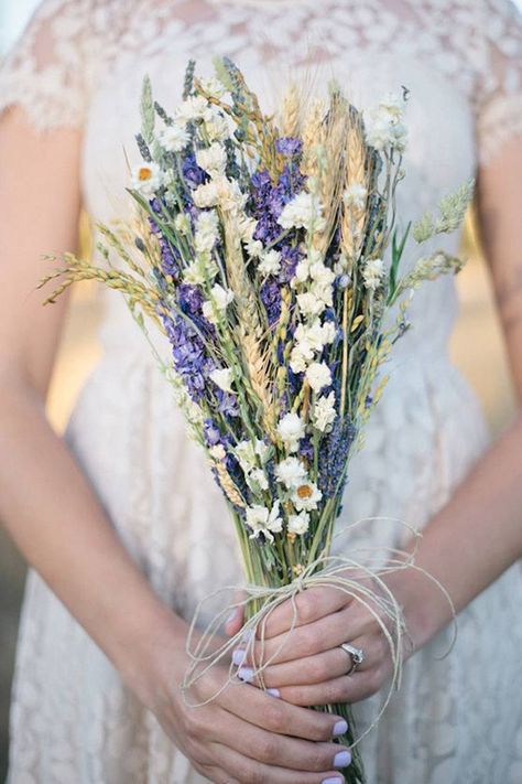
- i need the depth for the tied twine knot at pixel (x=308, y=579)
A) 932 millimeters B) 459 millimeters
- A) 932 millimeters
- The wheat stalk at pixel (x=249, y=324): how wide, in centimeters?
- 1.2 centimeters
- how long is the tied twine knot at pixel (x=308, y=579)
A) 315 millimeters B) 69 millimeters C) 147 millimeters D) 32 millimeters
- C) 147 millimeters
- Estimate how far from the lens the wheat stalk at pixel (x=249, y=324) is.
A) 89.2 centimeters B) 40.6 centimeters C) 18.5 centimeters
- A) 89.2 centimeters
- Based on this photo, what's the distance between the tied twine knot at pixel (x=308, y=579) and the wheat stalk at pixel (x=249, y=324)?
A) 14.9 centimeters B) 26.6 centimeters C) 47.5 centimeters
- A) 14.9 centimeters
